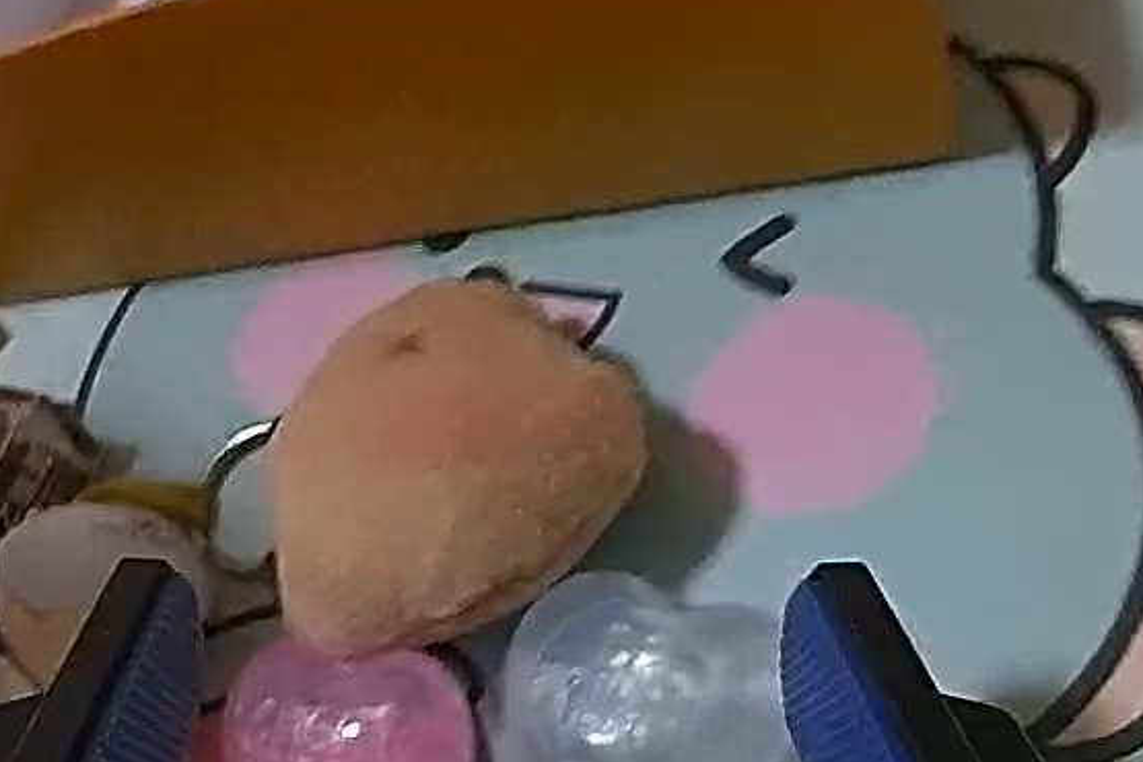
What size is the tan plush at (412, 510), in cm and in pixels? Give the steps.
Actual size ≈ 5.3 cm
Opposite edges: (311, 645), (555, 323)
Apparent size = √((555 − 311)² + (645 − 323)²) = 404 px
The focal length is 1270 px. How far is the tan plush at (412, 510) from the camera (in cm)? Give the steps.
Depth = focal length × actual size / apparent size = 1270 × 5.3 / 404 = 16.7 cm
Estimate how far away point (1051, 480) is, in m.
0.148
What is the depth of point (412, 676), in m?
0.157
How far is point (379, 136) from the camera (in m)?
0.198
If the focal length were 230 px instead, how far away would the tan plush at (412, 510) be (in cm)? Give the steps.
Depth = focal length × actual size / apparent size = 230 × 5.3 / 404 = 3.0 cm
